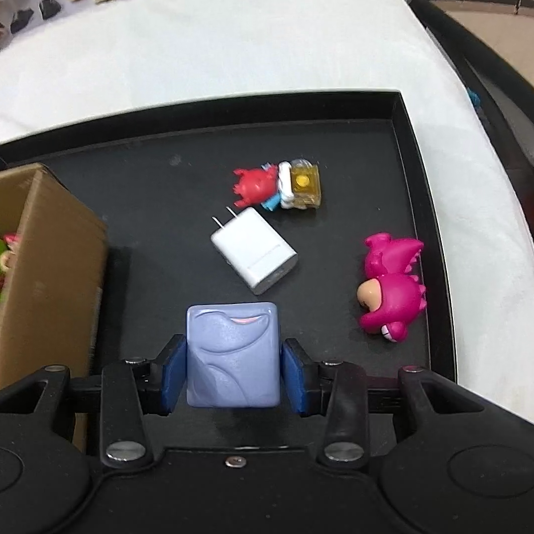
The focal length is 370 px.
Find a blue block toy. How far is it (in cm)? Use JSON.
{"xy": [233, 355], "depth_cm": 12.5}
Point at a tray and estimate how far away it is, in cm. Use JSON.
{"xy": [418, 166], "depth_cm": 23.3}
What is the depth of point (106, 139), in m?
0.327
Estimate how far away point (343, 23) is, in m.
0.360
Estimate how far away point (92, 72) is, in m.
0.405
